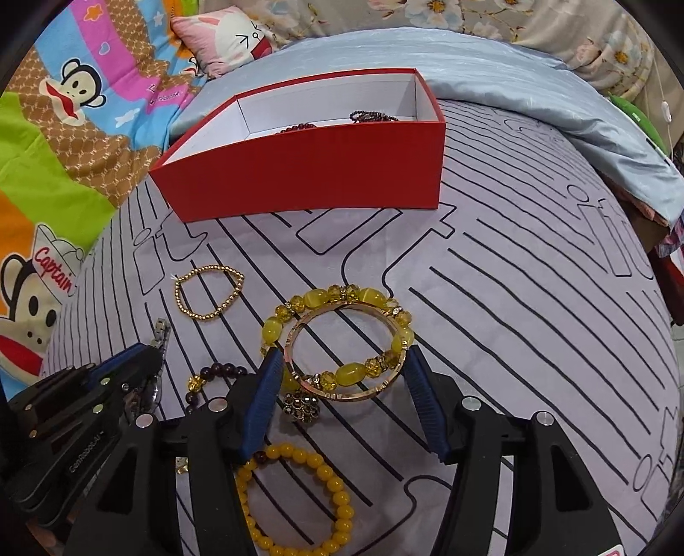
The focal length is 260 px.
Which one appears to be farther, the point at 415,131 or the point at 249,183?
the point at 249,183

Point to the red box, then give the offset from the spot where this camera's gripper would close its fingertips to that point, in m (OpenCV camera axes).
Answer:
(308, 171), offset (-0.024, -0.111, 0.029)

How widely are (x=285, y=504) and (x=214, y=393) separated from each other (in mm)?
72

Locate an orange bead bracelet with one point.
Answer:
(299,501)

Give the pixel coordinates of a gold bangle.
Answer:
[342,338]

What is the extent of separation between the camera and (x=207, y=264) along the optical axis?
0.588 feet

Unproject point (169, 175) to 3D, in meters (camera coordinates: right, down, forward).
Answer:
(-0.138, -0.089, 0.163)

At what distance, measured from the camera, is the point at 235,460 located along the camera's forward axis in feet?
0.200

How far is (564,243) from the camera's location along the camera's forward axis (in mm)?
138

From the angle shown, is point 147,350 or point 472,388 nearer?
point 472,388

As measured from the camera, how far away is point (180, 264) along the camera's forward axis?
0.612ft

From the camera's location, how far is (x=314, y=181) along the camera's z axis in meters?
0.165

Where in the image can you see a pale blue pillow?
(513, 77)

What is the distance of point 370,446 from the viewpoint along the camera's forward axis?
0.343ft

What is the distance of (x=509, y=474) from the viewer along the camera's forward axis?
8.2cm

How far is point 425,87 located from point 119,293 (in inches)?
13.21

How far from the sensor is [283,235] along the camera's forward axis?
179mm

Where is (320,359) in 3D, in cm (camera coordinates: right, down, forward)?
(-1.2, 3.6, 13.2)

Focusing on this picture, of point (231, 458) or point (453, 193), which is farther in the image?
point (453, 193)

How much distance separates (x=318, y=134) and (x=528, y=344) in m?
0.163

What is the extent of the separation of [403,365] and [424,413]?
0.035 meters
